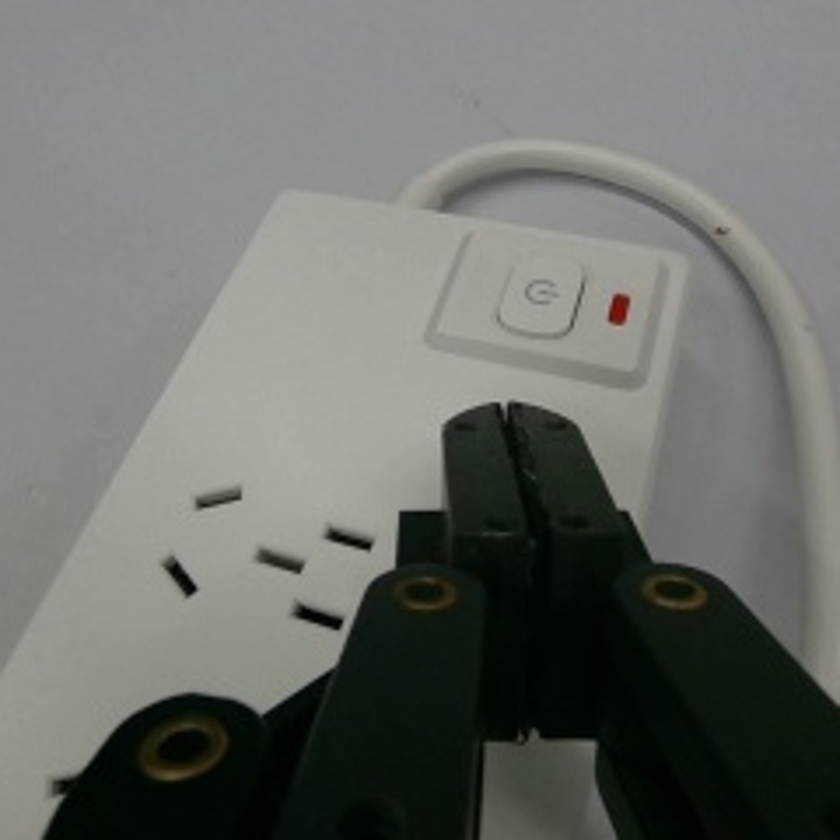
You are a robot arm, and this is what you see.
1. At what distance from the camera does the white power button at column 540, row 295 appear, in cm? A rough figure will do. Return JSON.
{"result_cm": 13}
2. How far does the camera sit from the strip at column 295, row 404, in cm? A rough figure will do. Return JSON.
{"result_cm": 13}
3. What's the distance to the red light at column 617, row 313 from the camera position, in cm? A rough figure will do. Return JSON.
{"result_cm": 13}
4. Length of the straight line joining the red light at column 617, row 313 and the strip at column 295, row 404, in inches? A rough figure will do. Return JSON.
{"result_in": 2}
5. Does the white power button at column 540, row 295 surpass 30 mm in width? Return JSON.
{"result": false}
